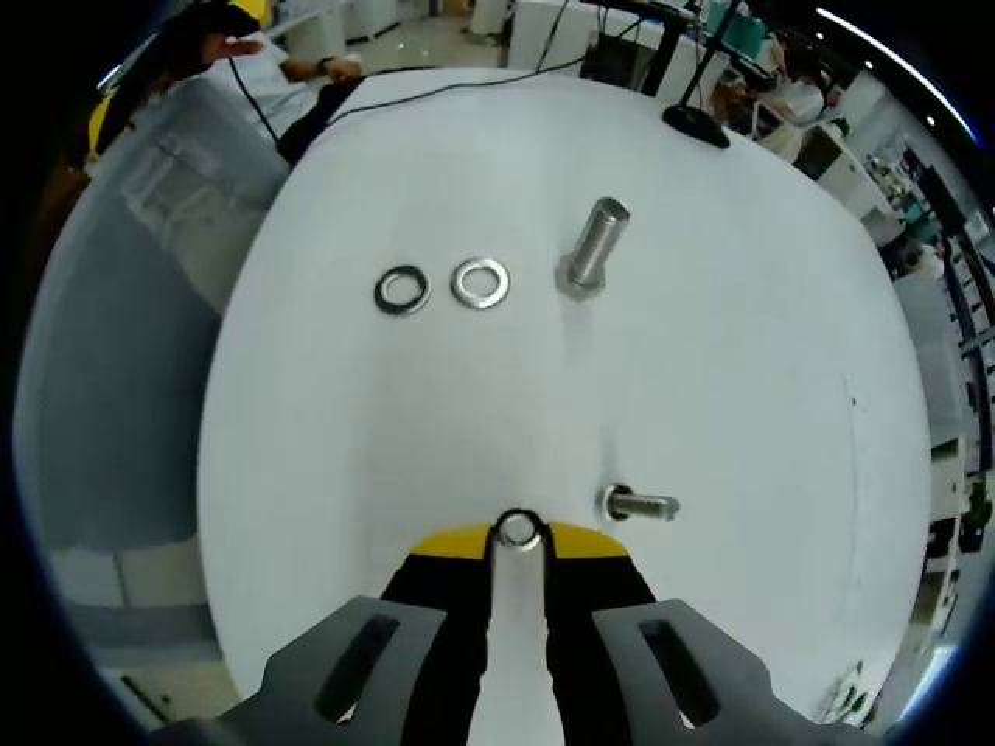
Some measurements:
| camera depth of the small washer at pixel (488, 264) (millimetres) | 196 |
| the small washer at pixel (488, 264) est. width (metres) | 0.034 |
